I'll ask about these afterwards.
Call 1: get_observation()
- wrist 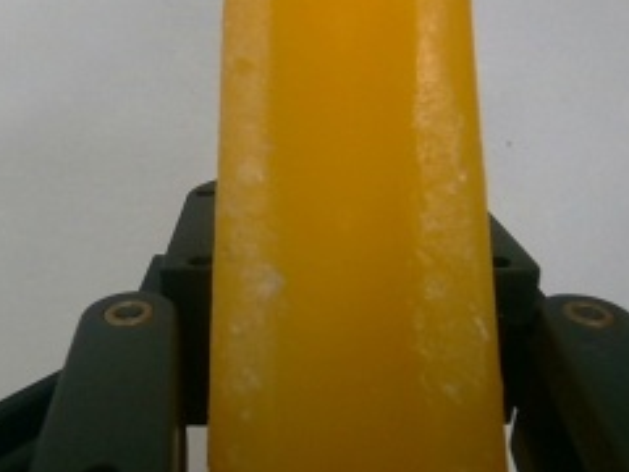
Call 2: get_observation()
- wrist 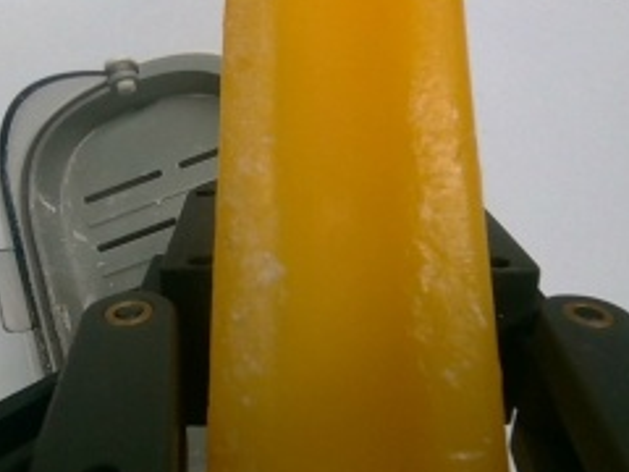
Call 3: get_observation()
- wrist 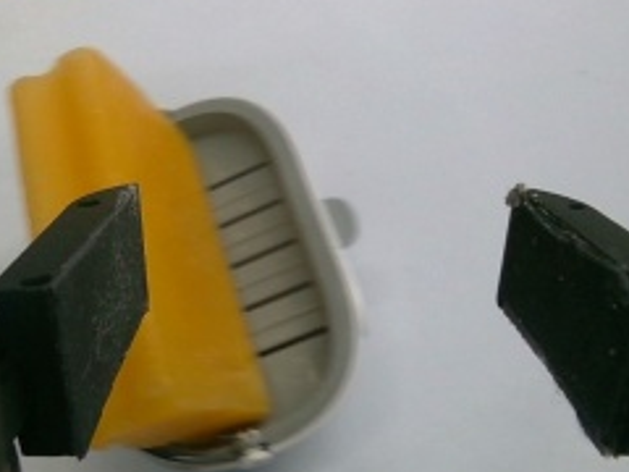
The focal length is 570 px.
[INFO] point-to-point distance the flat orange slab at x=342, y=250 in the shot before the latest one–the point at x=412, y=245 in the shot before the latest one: 0.9 cm
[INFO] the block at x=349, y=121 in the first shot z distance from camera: 7.8 cm
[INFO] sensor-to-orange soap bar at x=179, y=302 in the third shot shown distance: 15.6 cm
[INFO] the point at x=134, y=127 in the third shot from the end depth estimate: 17.8 cm
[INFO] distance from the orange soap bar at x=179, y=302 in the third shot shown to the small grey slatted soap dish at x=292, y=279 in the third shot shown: 5.4 cm
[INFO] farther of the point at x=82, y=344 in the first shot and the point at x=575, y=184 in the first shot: the point at x=575, y=184 in the first shot
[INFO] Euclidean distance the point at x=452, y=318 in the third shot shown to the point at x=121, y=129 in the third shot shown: 15.9 cm
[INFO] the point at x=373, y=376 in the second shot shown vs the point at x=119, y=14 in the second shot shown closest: the point at x=373, y=376 in the second shot shown
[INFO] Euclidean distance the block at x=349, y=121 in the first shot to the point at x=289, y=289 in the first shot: 2.4 cm
